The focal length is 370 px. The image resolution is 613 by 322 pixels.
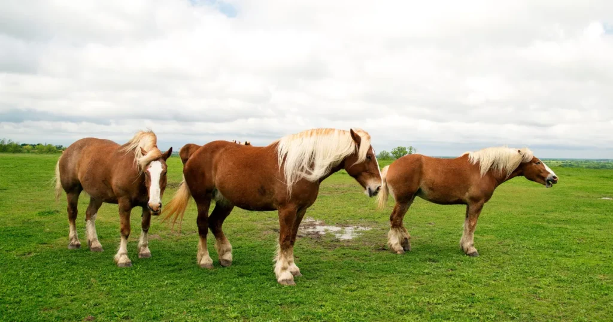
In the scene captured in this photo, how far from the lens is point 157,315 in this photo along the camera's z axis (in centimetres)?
376

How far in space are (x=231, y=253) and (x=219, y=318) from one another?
6.33ft

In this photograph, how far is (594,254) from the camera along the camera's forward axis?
6.43 meters

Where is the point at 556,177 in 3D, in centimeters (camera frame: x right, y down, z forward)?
(476, 31, 696)

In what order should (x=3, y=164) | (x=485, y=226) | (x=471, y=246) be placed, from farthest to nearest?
(x=3, y=164)
(x=485, y=226)
(x=471, y=246)

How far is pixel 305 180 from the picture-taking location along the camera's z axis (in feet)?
15.9

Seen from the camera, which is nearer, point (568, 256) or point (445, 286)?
point (445, 286)

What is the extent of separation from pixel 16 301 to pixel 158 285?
4.76ft

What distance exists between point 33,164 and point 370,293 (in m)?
21.5

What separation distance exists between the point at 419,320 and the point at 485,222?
669cm

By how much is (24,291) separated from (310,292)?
3356 mm

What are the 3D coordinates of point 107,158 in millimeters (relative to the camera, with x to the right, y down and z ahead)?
(-3239, -44, 5945)

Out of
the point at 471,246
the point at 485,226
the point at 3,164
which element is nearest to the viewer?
the point at 471,246

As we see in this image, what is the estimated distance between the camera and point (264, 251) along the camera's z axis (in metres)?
6.45

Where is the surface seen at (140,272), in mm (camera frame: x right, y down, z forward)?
(-2309, 1552, 5078)

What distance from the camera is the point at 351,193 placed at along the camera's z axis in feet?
49.0

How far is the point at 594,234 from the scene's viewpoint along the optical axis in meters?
8.02

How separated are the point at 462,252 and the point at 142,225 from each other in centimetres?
552

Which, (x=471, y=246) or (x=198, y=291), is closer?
(x=198, y=291)

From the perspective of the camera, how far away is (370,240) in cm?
752

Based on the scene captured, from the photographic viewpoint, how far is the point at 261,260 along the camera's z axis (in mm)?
5883

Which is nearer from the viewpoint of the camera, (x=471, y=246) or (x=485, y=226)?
(x=471, y=246)

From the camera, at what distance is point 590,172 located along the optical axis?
89.1 ft
